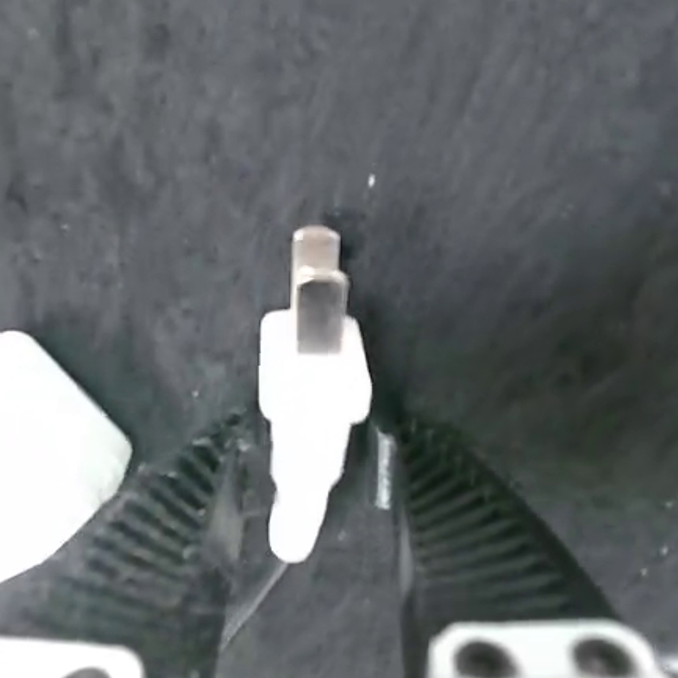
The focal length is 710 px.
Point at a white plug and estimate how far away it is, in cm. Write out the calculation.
Pixel: (316, 391)
Edge pixels: (259, 394), (371, 394)
Span in pixels = 371 − 259 = 112 px
True span ≈ 1.7 cm
Depth = focal length × true span ÷ span in pixels = 710 × 1.7 ÷ 112 = 10.8 cm
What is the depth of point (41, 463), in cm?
10.4
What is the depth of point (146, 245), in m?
0.105
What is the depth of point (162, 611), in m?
0.085
